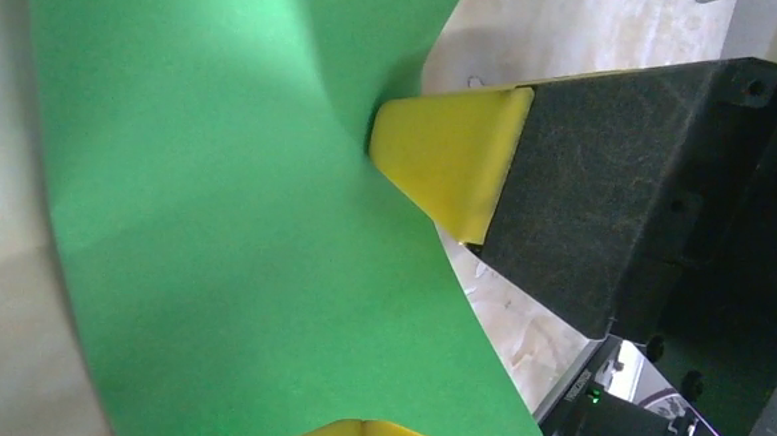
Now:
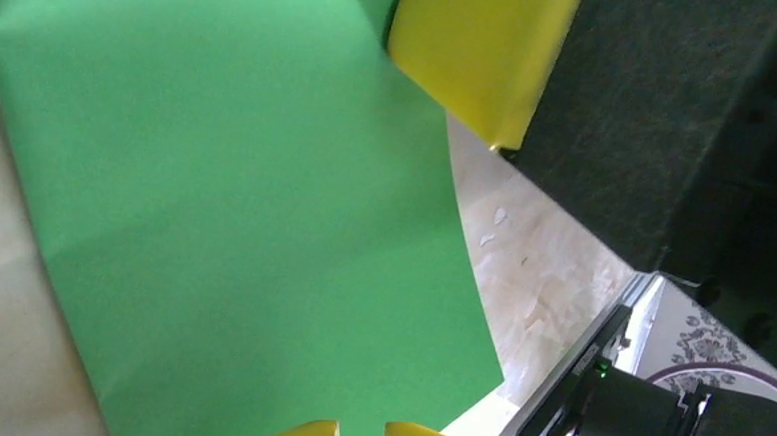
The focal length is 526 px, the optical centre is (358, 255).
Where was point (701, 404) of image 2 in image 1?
[691, 428]
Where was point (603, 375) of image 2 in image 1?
[595, 401]
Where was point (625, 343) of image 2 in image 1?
[619, 366]
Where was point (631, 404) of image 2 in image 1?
[623, 428]
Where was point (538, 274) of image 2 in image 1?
[523, 313]
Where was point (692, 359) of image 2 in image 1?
hidden
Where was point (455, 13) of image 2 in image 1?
[422, 134]
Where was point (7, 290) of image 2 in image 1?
[61, 391]
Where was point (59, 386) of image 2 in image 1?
out of view
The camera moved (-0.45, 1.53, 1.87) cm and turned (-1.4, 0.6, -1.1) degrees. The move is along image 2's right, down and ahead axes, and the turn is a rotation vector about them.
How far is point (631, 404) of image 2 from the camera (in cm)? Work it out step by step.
In image 1: (623, 428)
Lens distortion: small
With the camera's turn undone = (623, 428) rotated by (1.4, -0.6, 1.1) degrees = (611, 418)
Shift in x = 611 − 631 = -20 px
Pixels from centre = 611 − 358 = 253 px
Depth = (focal length × move right − pixels from centre × move ahead) ÷ shift = (526 × (-0.45) − 253 × 1.87) ÷ (-20) = (-236.7 − 473.11) ÷ (-20) = -709.81 ÷ (-20) = 35.5 cm
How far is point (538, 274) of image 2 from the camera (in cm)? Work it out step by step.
In image 1: (523, 313)
Lens distortion: small
With the camera's turn undone = (523, 313) rotated by (1.4, -0.6, 1.1) degrees = (516, 303)
Shift in y = 303 − 274 = 29 px
Pixels from centre = 303 − 255 = 48 px
Depth = (focal length × move down − pixels from centre × move ahead) ÷ shift = (526 × 1.53 − 48 × 1.87) ÷ 29 = (804.78 − 89.76) ÷ 29 = 715.02 ÷ 29 = 24.7 cm
